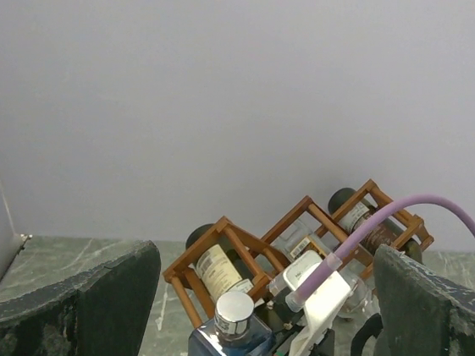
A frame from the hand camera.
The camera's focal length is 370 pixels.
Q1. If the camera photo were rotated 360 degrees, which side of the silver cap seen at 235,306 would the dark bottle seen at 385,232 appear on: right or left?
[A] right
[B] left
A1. [A] right

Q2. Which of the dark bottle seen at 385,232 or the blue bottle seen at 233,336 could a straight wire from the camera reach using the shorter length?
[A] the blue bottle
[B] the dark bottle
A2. [A] the blue bottle

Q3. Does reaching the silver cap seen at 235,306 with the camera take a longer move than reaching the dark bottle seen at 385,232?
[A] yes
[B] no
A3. [B] no

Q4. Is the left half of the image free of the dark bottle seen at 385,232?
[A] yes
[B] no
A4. [A] yes

